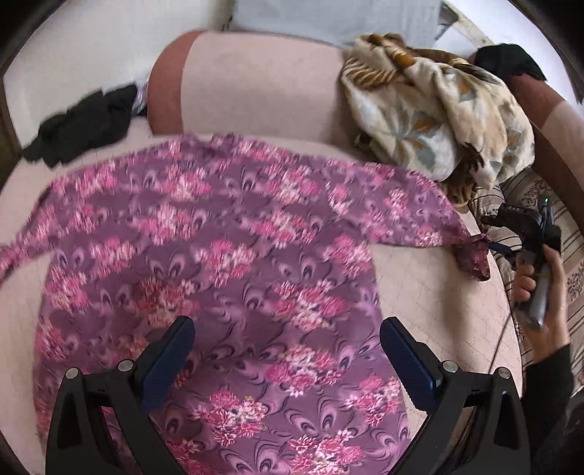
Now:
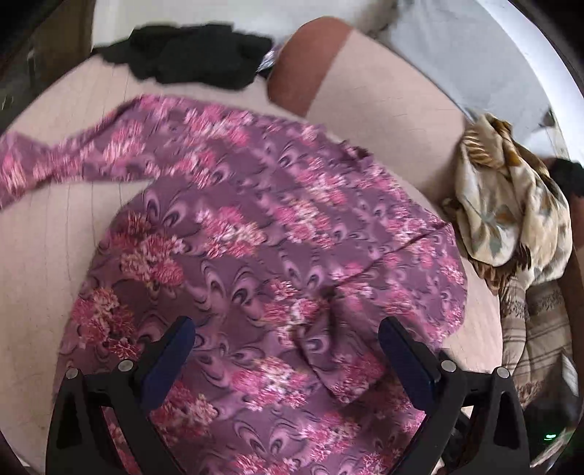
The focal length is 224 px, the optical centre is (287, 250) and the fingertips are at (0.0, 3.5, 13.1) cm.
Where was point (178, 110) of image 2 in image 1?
[71, 183]
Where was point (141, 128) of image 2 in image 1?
[53, 207]
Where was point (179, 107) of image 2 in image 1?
[71, 181]
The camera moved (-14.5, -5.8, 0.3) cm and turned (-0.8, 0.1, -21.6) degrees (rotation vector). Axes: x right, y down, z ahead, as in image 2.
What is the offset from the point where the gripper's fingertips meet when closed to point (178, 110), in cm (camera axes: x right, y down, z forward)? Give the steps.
Match in image 1: (71, 183)
Lens distortion: too large to triangulate
Depth ≈ 20.2 cm
Right of the camera ≈ -12.8 cm
Down from the camera ≈ -16.5 cm
From the fingertips = (right, down, depth) - fingertips = (-12.8, -16.5, 20.2) - (0.0, 3.5, 13.1) = (-12.8, -20.0, 7.1) cm
If I closed now, would that point be between the fingertips? no
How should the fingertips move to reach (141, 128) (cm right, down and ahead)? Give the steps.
Match in image 1: (53, 207)
Lens distortion: too large to triangulate
Depth ≈ 18.4 cm
Right of the camera ≈ -16.5 cm
Down from the camera ≈ -13.8 cm
From the fingertips = (right, down, depth) - fingertips = (-16.5, -13.8, 18.4) - (0.0, 3.5, 13.1) = (-16.5, -17.3, 5.3) cm
If I closed now, would that point be between the fingertips? no
